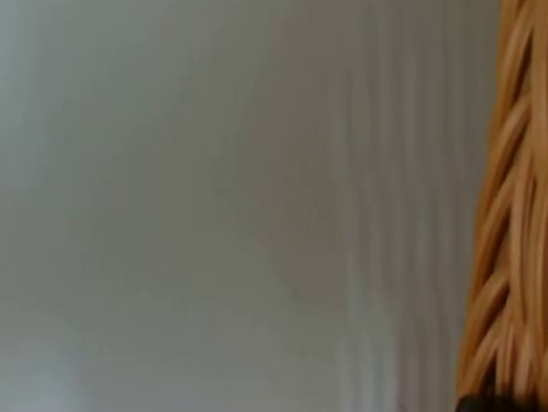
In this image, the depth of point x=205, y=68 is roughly 14.4 centimeters.
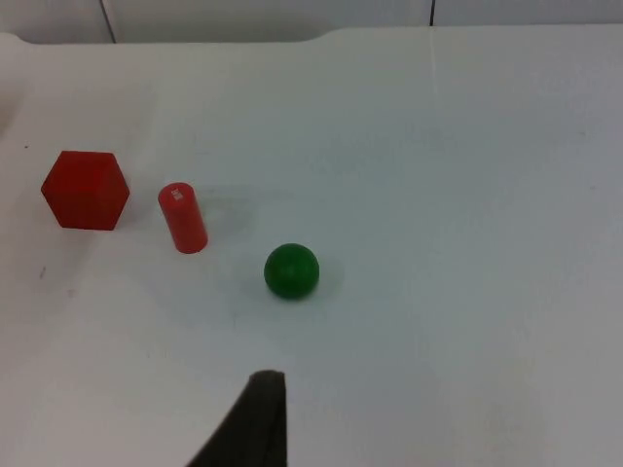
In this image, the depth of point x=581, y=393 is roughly 41.2 centimeters.
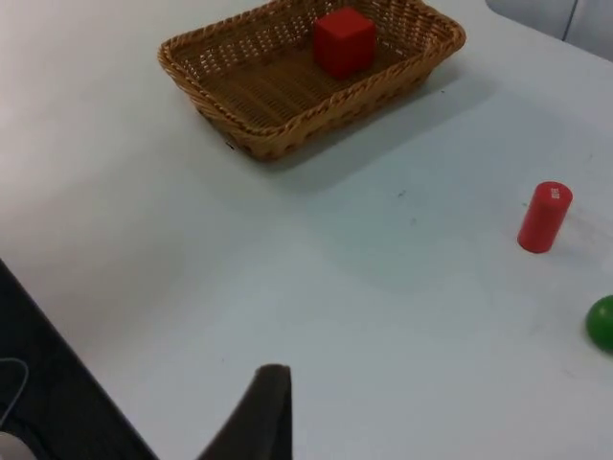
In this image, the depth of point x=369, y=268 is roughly 49.8 centimeters.
